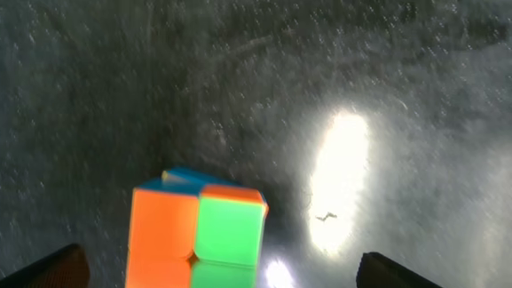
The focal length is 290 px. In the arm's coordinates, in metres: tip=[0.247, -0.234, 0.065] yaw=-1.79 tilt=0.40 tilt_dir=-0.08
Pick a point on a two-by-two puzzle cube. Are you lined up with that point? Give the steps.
Two-by-two puzzle cube: pixel (195, 258)
Spot straight below the gripper: (229, 240)
Gap right in the image ~ -0.013 m
Gap up in the image ~ -0.007 m
Image right, in the arm's axes = (cos(yaw), sin(yaw)) = (cos(-1.79), sin(-1.79)) = (-0.217, -0.976)
Image up, in the arm's axes = (-sin(yaw), cos(yaw)) = (0.976, -0.217)
Move = gap right * image right + gap up * image up = -0.013 * (-0.217, -0.976) + (-0.007) * (0.976, -0.217) = (-0.004, 0.014) m
Goal = tip + move = (0.247, -0.234) + (-0.004, 0.014) = (0.243, -0.220) m
Length of the move = sqrt((-0.004)**2 + 0.014**2) = 0.015 m
Lined up (within 0.02 m)? 0.015 < 0.02, so yes
